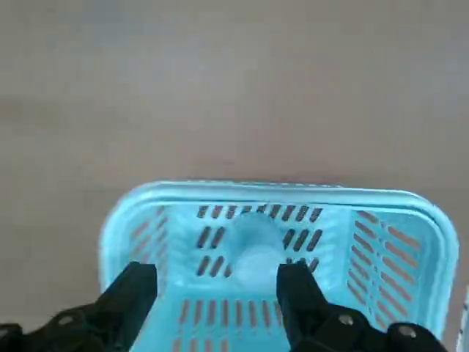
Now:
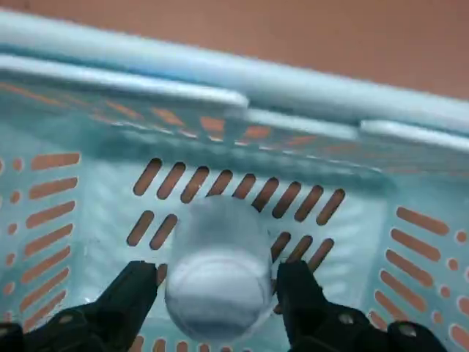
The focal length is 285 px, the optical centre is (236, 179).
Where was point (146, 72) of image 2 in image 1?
[232, 201]
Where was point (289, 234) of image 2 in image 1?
[293, 230]
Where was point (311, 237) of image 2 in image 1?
[307, 230]
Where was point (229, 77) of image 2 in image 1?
[258, 199]
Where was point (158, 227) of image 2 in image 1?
[214, 235]
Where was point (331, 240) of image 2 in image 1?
[320, 230]
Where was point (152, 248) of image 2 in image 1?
[212, 248]
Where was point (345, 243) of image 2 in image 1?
[329, 231]
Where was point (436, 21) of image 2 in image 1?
[368, 91]
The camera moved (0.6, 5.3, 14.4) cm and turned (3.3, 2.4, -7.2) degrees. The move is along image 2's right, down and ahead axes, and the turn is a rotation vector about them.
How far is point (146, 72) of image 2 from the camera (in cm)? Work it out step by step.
In image 1: (232, 201)
Lens distortion: small
Corrected for the turn = (232, 201) rotated by (-3.3, -2.4, 7.2) degrees = (216, 216)
Parallax in y = 216 - 72 = 144 px
Pixels from centre = 216 - 179 = 37 px
Depth = (focal length * move down - pixels from centre * move ahead) / parallax = (285 * 5.3 - 37 * 14.4) / 144 = (1510.5 - 532.8) / 144 = 977.7 / 144 = 6.8 cm
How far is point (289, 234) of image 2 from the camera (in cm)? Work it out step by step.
In image 1: (293, 230)
Lens distortion: small
Corrected for the turn = (293, 230) rotated by (-3.3, -2.4, 7.2) degrees = (273, 253)
Parallax in y = 253 - 234 = 19 px
Pixels from centre = 253 - 179 = 74 px
Depth = (focal length * move down - pixels from centre * move ahead) / parallax = (285 * 5.3 - 74 * 14.4) / 19 = (1510.5 - 1065.6) / 19 = 444.9 / 19 = 23.4 cm
